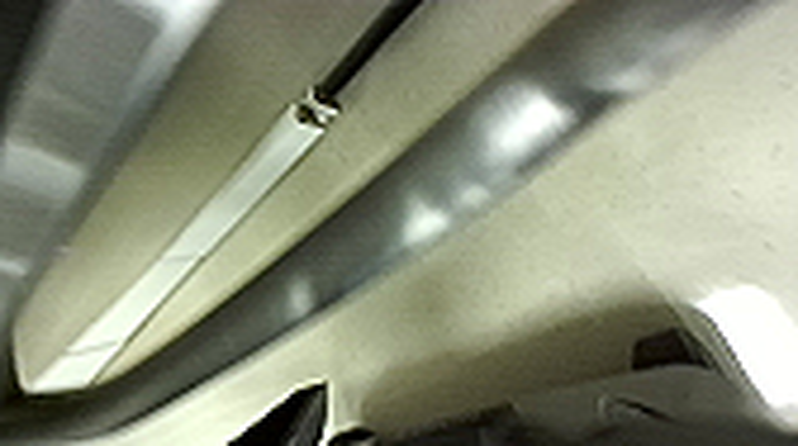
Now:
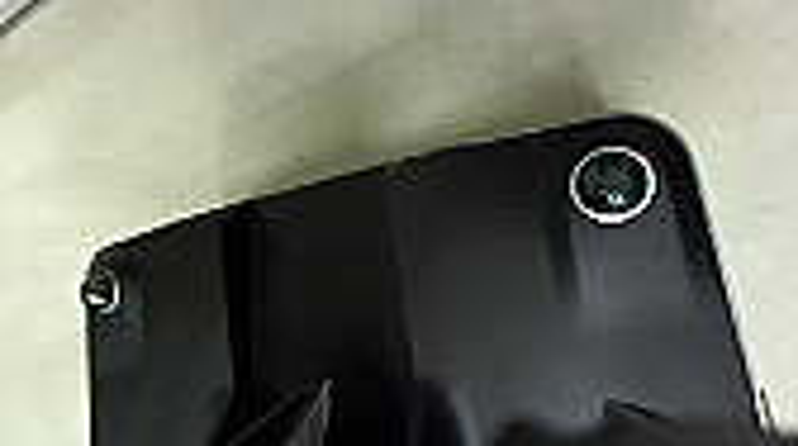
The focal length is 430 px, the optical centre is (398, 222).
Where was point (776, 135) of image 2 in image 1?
out of view
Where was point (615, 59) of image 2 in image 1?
[659, 261]
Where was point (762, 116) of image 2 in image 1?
out of view
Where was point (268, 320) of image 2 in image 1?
out of view
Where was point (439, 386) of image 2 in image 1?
out of view
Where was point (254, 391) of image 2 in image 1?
out of view
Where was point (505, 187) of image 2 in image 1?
out of view
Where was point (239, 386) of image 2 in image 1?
out of view
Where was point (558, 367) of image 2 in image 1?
out of view
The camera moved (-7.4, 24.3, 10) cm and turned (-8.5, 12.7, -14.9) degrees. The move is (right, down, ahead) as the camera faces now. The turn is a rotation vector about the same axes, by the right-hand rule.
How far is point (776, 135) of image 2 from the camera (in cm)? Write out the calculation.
Same point in image 1: out of view, so can't triangulate
Depth by eye ≈ 49.1 cm
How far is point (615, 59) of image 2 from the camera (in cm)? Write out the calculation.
Same point in image 1: (659, 261)
Lens distortion: small
With the camera's turn undone = (659, 261) rotated by (8.5, -12.7, 14.9) degrees = (533, 244)
Parallax in y = 244 − 59 = 185 px
Pixels from centre = 244 − 222 = 22 px
Depth = (focal length × move down − pixels from centre × move ahead) / parallax = (430 × 24.3 − 22 × 10) / 185 = (10449 − 220) / 185 = 10229 / 185 = 55.3 cm
